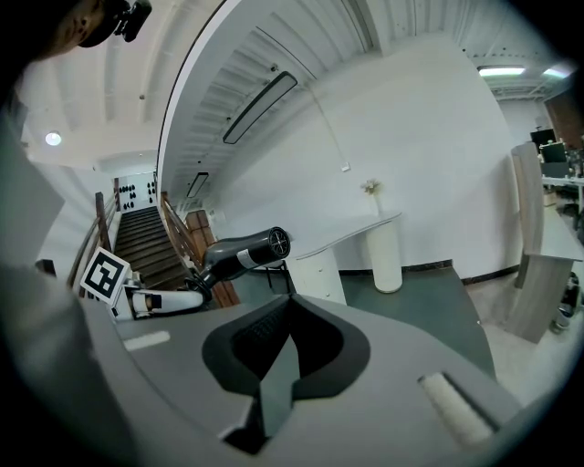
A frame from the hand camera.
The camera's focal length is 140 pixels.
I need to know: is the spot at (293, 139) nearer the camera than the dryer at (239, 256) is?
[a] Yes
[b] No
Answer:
[b] No
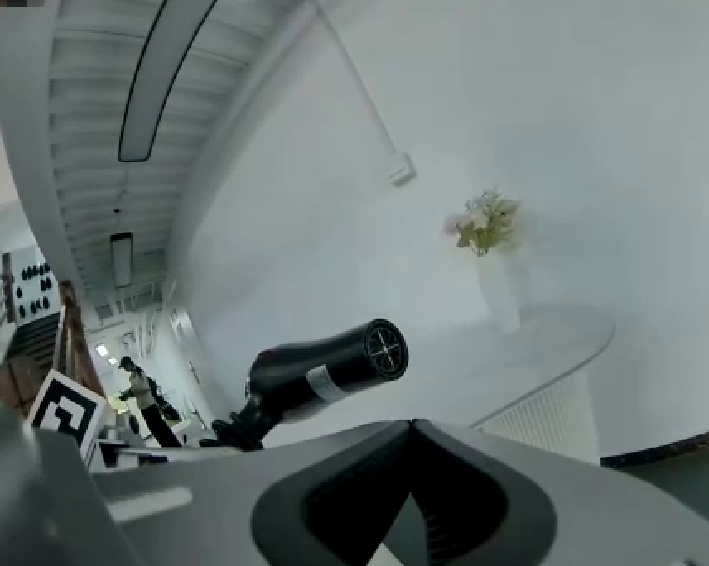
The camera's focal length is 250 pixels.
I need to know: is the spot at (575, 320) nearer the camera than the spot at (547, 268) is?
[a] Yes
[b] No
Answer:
[a] Yes
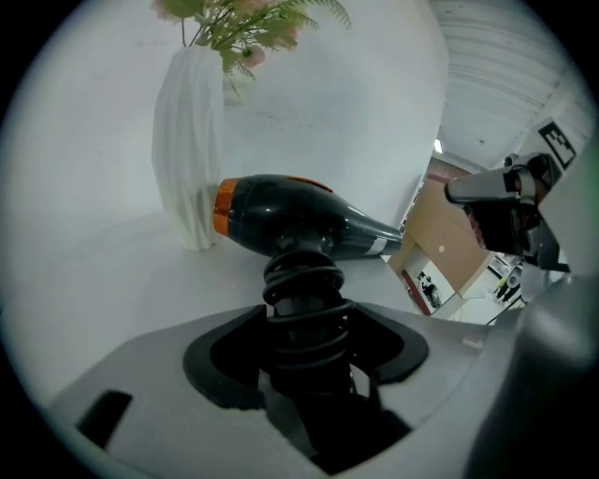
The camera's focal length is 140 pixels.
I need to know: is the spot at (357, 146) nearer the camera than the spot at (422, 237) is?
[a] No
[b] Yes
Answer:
[b] Yes
